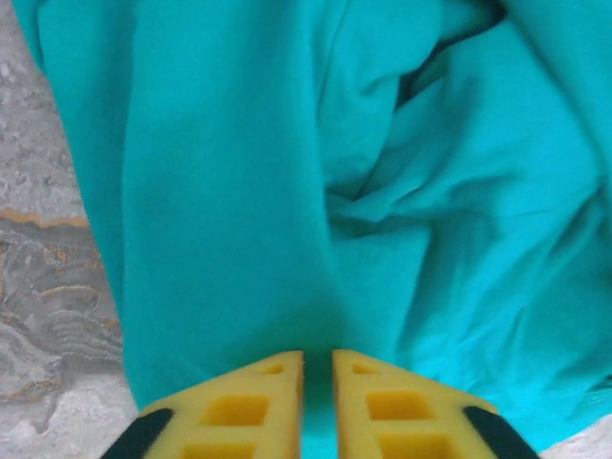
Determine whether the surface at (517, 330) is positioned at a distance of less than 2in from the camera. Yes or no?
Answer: no
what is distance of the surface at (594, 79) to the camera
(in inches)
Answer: about 4in
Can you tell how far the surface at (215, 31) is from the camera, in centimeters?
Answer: about 9cm
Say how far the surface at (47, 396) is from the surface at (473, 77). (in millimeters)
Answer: about 163mm
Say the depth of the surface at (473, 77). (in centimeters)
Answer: about 11cm
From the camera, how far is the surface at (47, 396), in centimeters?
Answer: about 12cm
